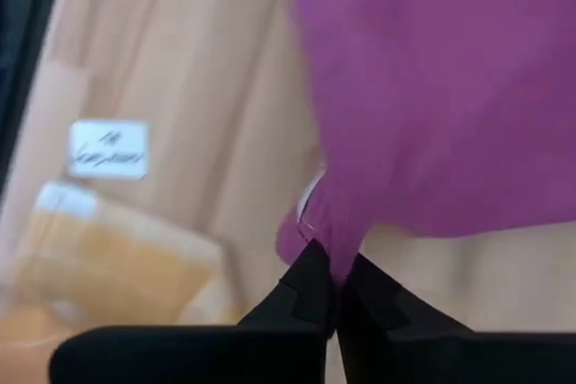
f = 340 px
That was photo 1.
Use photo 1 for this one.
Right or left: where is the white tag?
left
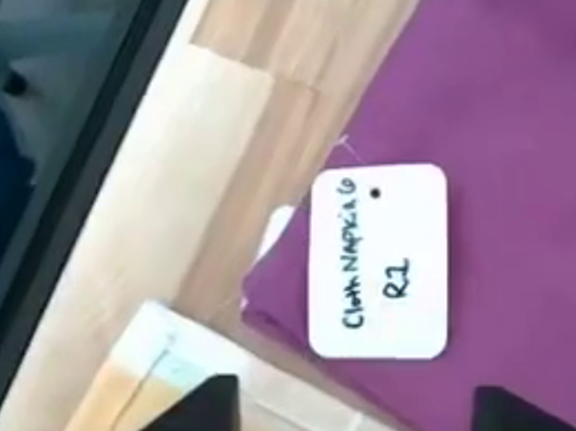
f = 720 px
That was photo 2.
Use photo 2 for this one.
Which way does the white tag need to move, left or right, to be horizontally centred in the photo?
left
